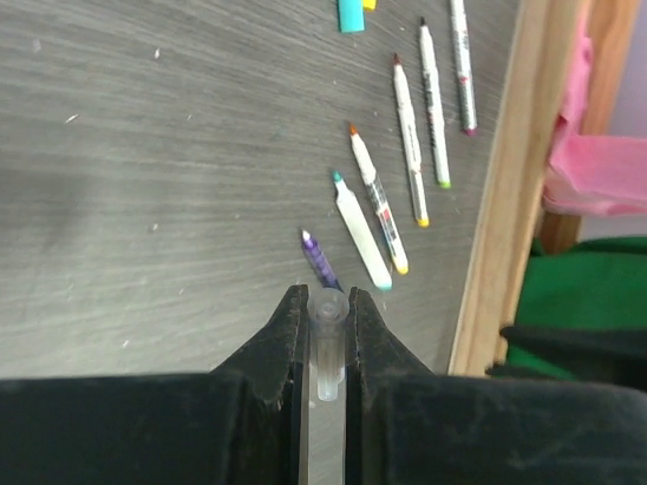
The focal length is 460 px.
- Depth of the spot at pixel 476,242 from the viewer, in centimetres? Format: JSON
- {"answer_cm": 47}
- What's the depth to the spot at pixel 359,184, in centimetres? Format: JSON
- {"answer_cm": 30}
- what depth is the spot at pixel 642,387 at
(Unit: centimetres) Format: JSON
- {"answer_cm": 23}
